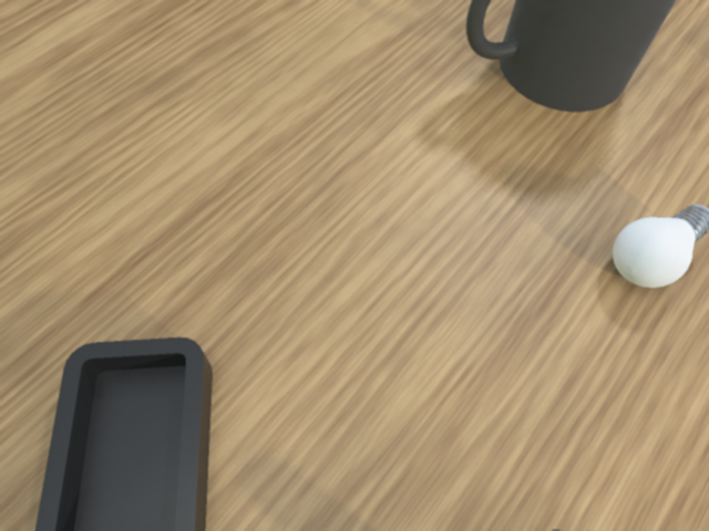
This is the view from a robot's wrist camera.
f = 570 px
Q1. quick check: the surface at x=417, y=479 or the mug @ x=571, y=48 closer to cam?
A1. The surface at x=417, y=479

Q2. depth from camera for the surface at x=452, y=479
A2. 9.7in

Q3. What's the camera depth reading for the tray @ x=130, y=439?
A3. 9.8in

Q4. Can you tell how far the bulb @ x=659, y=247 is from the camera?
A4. 10.6in

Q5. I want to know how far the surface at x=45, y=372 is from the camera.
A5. 10.5in

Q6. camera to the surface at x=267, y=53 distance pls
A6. 14.7in

